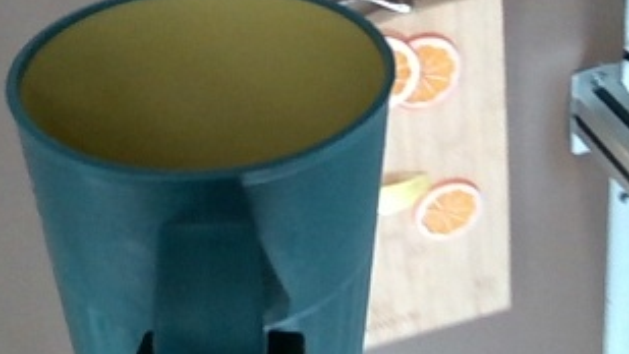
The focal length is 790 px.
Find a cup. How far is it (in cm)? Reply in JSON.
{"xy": [204, 121], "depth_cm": 19.9}
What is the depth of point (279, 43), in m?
0.195
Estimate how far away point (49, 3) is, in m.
0.501
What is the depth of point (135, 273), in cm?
14.6
